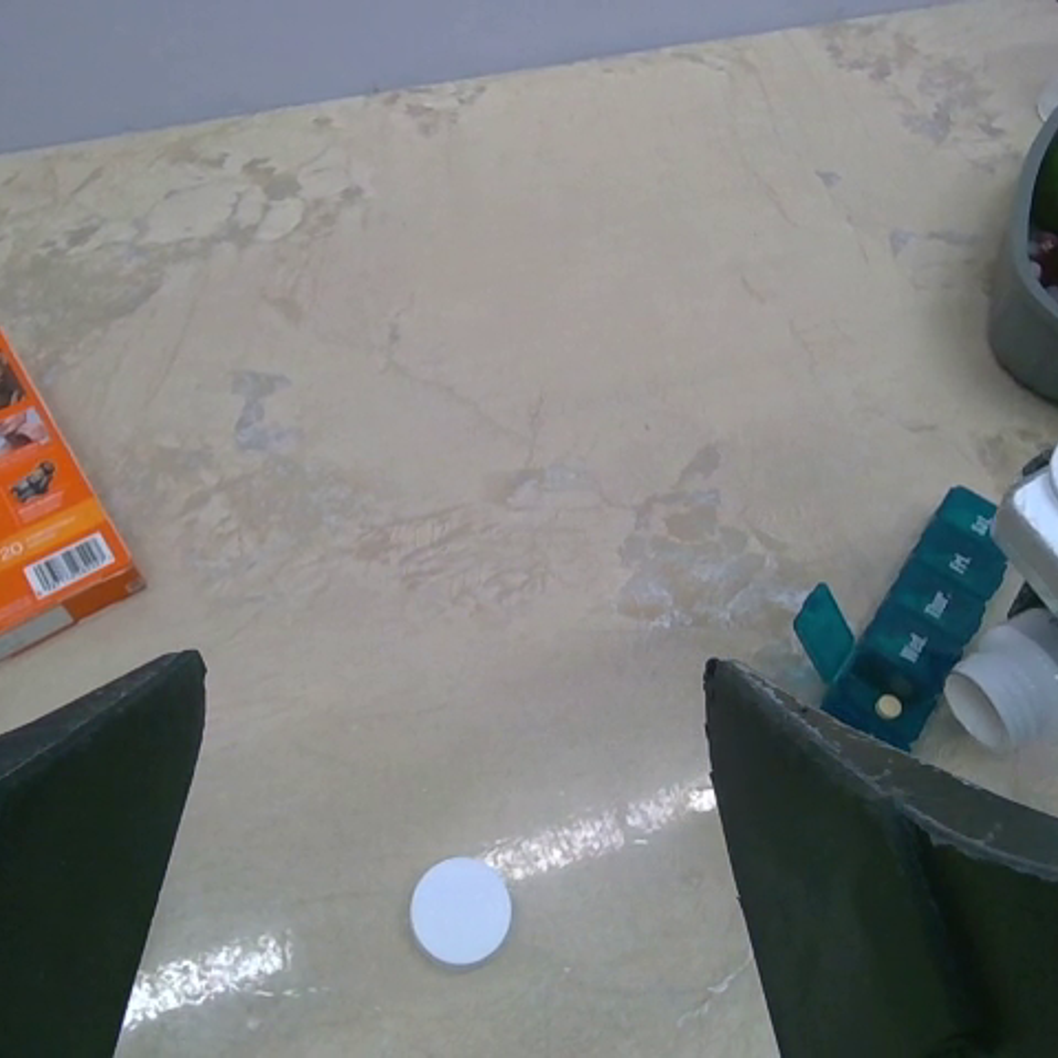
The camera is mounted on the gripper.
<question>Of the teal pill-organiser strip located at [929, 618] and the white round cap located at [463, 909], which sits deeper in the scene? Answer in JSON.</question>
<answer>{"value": "teal pill-organiser strip"}</answer>
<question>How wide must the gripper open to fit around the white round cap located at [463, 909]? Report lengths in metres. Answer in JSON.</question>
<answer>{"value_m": 0.038}</answer>
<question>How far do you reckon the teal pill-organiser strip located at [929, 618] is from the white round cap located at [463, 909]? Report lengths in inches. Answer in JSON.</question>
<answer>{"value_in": 9.5}</answer>
